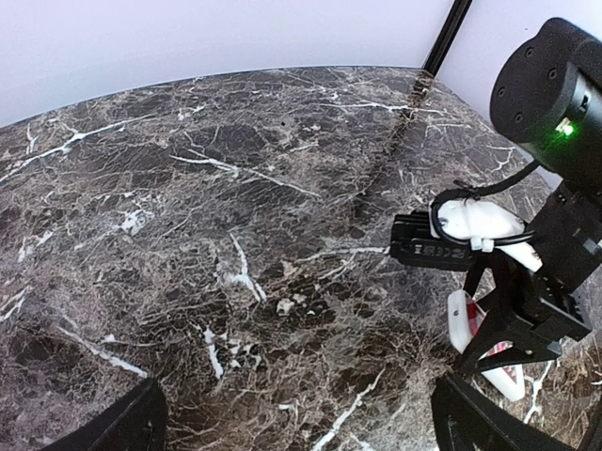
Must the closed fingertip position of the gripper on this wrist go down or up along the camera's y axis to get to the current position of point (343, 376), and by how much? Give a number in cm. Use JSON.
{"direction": "down", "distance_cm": 6.3}

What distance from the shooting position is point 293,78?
0.50 m

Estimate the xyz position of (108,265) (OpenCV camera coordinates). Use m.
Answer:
(-0.158, 0.033, 0.245)

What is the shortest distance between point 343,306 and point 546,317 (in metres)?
0.17

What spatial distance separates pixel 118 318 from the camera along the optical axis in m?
0.22

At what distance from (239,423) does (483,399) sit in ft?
0.59

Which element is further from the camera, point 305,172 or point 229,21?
point 229,21

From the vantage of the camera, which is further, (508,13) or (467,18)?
(467,18)

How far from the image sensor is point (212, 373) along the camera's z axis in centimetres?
21.5

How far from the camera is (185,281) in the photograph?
254 mm

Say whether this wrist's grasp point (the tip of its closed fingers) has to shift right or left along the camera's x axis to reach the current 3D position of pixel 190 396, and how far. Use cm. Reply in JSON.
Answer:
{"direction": "left", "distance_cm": 7.6}

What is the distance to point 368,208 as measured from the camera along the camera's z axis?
1.141 feet

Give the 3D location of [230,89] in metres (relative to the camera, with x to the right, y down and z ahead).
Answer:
(-0.091, -0.201, 0.439)

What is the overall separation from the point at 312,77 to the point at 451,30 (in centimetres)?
45.7

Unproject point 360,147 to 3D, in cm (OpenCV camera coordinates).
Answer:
(9.0, -10.6, 41.5)

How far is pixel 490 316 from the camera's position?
173mm

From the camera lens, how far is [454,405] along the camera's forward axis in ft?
0.25

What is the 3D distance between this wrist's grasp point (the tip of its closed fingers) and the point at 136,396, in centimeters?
5.0

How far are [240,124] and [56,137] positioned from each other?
9.47 inches

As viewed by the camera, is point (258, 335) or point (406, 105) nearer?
point (258, 335)

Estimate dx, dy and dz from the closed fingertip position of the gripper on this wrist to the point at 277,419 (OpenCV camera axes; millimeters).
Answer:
(-14, 85, 112)

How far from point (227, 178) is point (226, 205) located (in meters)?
0.04

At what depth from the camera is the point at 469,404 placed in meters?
0.07

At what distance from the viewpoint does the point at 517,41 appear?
0.53 meters

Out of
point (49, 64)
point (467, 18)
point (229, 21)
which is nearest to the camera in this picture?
point (49, 64)

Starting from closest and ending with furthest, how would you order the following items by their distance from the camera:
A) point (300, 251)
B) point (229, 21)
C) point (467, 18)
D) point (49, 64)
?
1. point (300, 251)
2. point (49, 64)
3. point (229, 21)
4. point (467, 18)

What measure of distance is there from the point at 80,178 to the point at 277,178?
0.710 ft
